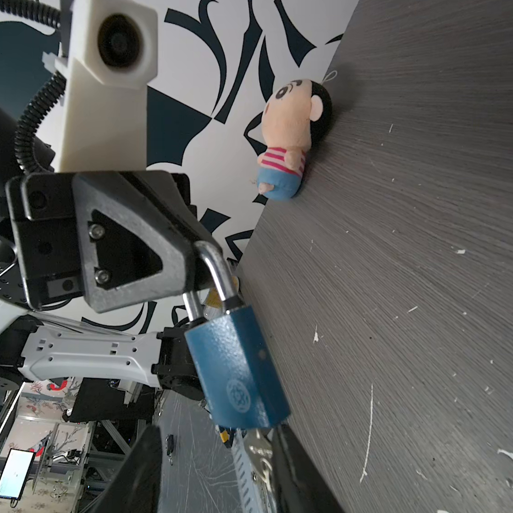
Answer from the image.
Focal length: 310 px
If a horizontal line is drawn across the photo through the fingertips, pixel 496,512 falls below it.
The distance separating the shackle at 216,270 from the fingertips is 49 millimeters.
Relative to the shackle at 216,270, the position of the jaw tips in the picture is lower.
